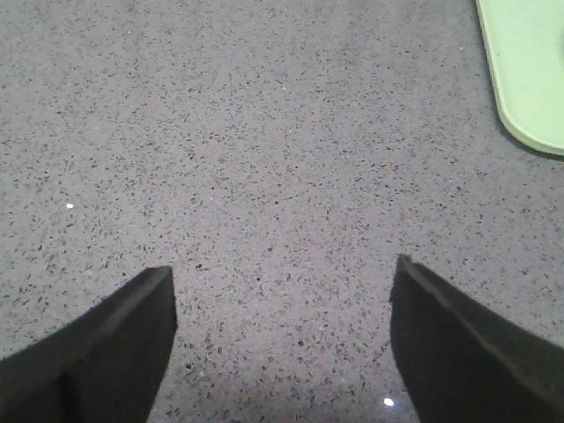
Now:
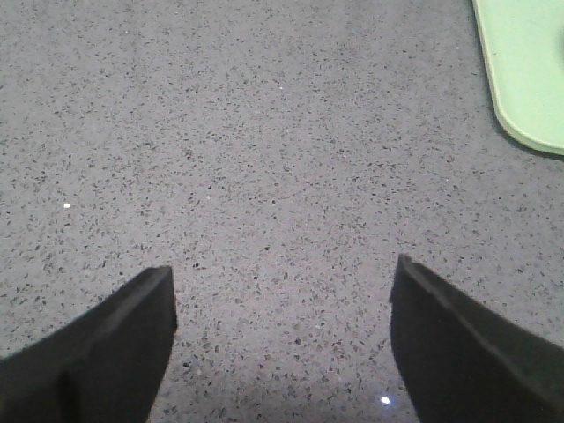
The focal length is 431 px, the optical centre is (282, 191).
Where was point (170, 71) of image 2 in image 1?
[173, 71]
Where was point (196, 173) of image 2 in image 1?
[198, 173]
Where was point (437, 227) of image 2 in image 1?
[440, 229]
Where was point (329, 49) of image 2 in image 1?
[332, 50]
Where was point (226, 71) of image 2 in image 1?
[229, 72]
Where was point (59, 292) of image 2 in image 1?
[62, 292]
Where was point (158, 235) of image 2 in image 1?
[160, 236]
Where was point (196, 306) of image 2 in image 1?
[198, 307]
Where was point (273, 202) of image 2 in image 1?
[276, 203]
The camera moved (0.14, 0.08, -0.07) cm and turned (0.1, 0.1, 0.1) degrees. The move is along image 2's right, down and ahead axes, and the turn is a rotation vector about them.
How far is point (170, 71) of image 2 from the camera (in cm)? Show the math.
In image 1: (173, 71)
Lens distortion: small
Without the rotation = (173, 71) rotated by (-0.1, -0.1, -0.1) degrees = (172, 72)
Shift in x = 172 - 170 = 2 px, too small to triangulate
Estimated depth ≈ 32.8 cm
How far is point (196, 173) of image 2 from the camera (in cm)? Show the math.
In image 1: (198, 173)
Lens distortion: small
Without the rotation = (198, 173) rotated by (-0.1, -0.1, -0.1) degrees = (197, 174)
Shift in x = 197 - 196 = 1 px, too small to triangulate
Estimated depth ≈ 27.3 cm
